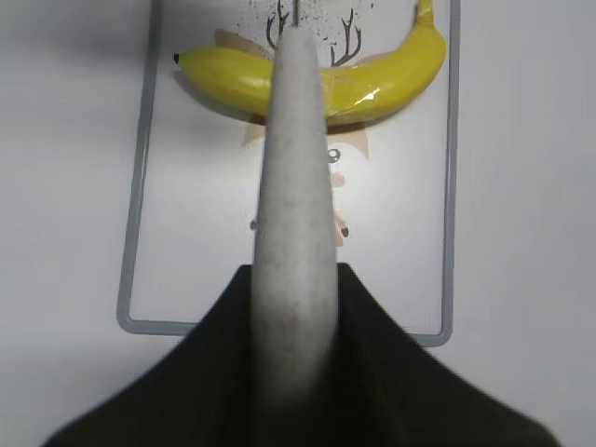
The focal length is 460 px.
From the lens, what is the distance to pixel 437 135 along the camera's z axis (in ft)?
1.081

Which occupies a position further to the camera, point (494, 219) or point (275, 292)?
point (494, 219)

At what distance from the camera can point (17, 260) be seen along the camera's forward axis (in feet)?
0.974

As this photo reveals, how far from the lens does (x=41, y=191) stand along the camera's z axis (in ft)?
0.994

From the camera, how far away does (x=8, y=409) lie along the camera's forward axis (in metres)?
0.287

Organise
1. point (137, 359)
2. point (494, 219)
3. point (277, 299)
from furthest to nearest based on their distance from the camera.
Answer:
point (494, 219) → point (137, 359) → point (277, 299)

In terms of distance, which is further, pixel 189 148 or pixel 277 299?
pixel 189 148

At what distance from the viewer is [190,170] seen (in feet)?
1.016

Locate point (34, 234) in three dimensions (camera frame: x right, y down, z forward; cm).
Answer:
(-17.2, 1.8, 30.0)

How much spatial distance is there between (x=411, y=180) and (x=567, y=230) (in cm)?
12.1

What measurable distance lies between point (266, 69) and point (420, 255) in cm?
16.3

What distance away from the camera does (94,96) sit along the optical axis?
31.2 cm

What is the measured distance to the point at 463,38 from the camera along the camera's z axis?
1.120ft

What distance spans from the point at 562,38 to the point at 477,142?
107mm

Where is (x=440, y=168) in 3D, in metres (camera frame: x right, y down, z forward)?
(0.101, -0.028, 0.327)

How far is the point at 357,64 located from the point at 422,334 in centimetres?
19.4

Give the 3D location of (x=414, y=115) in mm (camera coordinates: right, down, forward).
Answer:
(83, -66, 330)

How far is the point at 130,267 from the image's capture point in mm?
300

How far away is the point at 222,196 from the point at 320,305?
0.225m

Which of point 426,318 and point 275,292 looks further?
point 426,318

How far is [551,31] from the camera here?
1.143ft

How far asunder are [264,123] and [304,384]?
248 mm

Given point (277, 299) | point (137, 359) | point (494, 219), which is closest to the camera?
point (277, 299)
